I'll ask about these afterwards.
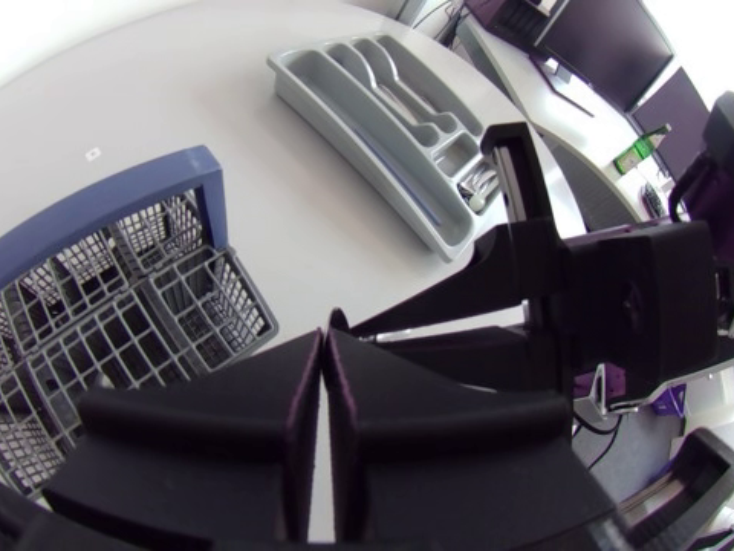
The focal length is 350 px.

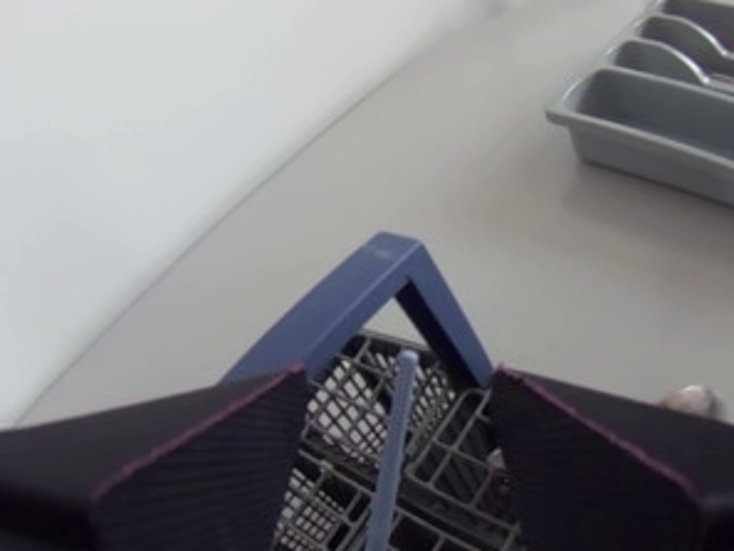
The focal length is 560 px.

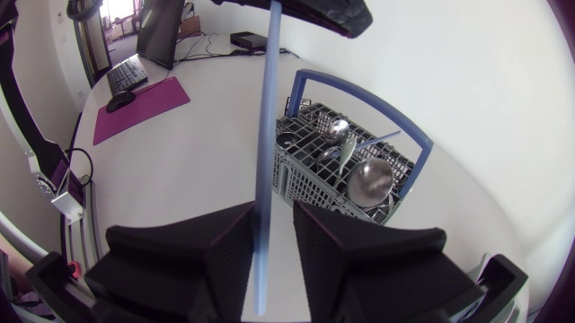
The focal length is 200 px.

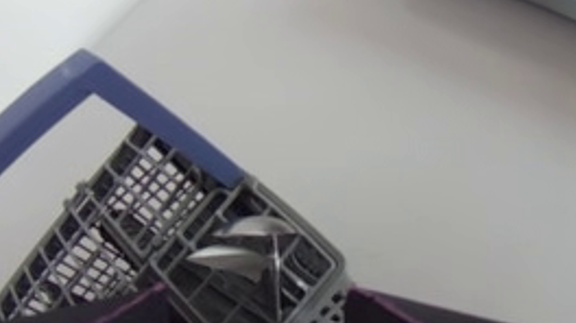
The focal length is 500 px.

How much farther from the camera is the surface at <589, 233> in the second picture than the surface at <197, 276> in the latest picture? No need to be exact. 9 inches
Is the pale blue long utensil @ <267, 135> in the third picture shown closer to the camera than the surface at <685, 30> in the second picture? yes
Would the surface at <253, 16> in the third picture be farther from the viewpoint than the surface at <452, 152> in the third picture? yes
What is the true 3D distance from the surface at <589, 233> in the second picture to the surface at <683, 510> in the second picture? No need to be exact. approx. 16 inches
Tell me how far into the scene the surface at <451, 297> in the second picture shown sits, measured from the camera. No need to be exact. approx. 7 inches
